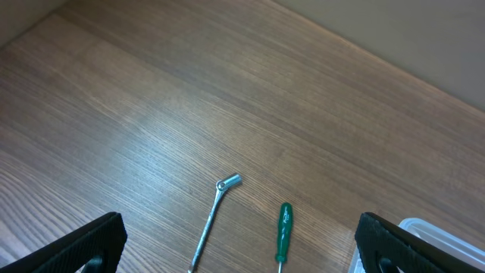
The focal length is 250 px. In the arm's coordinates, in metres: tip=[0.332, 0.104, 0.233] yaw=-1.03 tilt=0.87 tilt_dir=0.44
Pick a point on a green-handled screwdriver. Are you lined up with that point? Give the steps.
Green-handled screwdriver: at (285, 222)
Where the gripper would land if lowered vertically: (220, 238)
Error right in the image ≈ 0.085 m
Error up in the image ≈ 0.020 m
Image right, in the arm's axes = (cos(yaw), sin(yaw)) = (cos(-1.03), sin(-1.03)) = (0.515, -0.857)
Image up, in the arm's axes = (-sin(yaw), cos(yaw)) = (0.857, 0.515)
Move = error right * image right + error up * image up = 0.085 * (0.515, -0.857) + 0.020 * (0.857, 0.515) = (0.061, -0.063) m
New position = tip + move = (0.332, 0.104) + (0.061, -0.063) = (0.393, 0.041) m
Distance to move = sqrt(0.061^2 + (-0.063)^2) = 0.088 m
Lined up (within 0.02 m)? 0.088 >= 0.02, so no
